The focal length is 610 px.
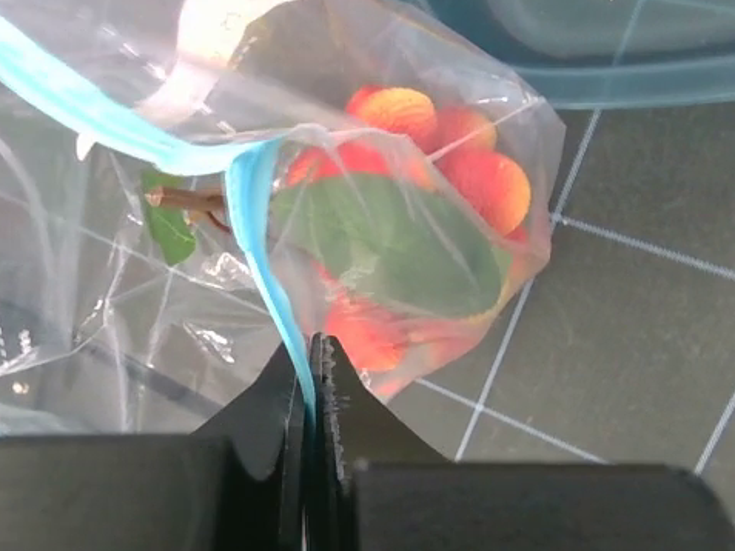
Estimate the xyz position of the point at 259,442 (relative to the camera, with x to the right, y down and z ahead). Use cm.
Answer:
(-1.4, 2.2, 7.8)

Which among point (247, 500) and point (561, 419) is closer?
point (247, 500)

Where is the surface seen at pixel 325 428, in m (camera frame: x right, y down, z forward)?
(-0.006, 0.022, 0.087)

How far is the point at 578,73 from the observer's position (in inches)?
11.82

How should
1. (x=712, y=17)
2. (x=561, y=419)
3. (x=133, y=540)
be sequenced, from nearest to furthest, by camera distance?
1. (x=133, y=540)
2. (x=712, y=17)
3. (x=561, y=419)

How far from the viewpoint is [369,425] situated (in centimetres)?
8.8

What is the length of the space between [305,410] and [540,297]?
0.799 ft

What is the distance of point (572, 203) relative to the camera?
307 mm

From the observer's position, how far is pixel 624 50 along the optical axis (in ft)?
0.959

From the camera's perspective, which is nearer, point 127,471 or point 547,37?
point 127,471

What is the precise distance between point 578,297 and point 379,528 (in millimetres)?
298

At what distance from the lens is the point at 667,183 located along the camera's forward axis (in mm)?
293

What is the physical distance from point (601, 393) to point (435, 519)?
306mm

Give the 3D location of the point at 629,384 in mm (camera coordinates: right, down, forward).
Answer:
(129, 54, 308)

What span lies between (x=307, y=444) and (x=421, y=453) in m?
0.048

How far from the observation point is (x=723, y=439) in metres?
0.296

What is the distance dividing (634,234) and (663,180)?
0.028 m

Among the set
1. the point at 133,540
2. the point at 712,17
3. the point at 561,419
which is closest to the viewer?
the point at 133,540

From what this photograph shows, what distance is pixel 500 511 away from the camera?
3.2 cm

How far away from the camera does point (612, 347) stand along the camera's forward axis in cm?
30.8

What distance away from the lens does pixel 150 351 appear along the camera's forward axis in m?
0.403

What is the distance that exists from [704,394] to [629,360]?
0.036 meters

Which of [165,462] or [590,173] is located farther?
[590,173]
